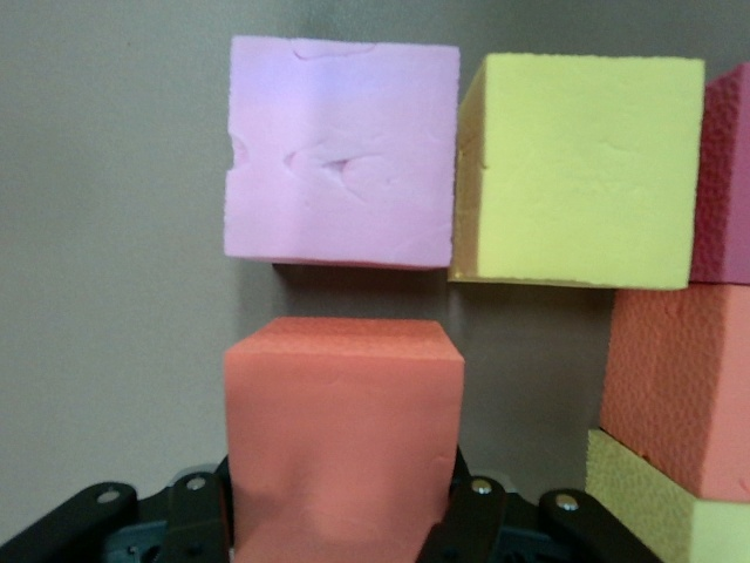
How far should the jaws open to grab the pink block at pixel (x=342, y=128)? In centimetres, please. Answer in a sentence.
In reality, the pink block at pixel (x=342, y=128) is 5.9cm wide.
